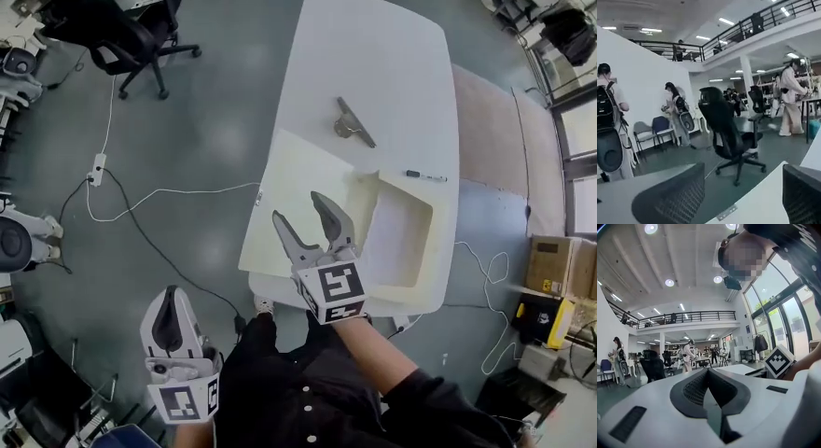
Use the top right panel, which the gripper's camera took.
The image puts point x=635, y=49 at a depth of 3.20 meters.
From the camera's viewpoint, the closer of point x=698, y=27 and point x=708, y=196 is point x=708, y=196.
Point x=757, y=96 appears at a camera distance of 3.43 meters.
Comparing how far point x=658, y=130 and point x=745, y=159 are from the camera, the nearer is point x=745, y=159.
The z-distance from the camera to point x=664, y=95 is 3.71 meters.
